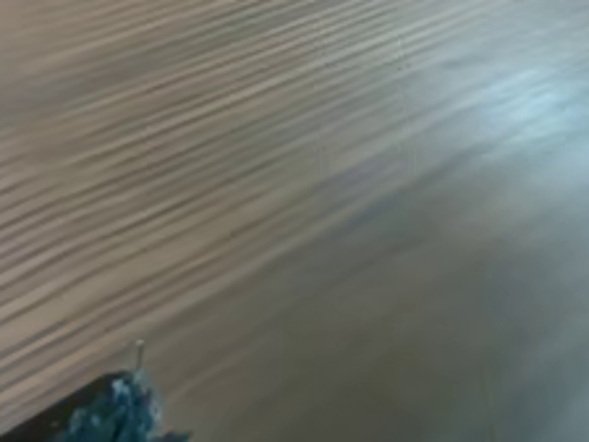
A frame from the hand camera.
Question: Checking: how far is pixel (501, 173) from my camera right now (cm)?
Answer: It's 24.2 cm away.

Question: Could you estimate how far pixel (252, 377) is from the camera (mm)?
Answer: Maybe 207 mm.

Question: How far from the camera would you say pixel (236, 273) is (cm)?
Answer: Estimated at 20.9 cm.

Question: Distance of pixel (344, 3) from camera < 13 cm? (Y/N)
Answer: N

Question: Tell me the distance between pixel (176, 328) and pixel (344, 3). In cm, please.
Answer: Roughly 9.5 cm in a straight line.

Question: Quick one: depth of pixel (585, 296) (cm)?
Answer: About 24.7 cm from the camera.

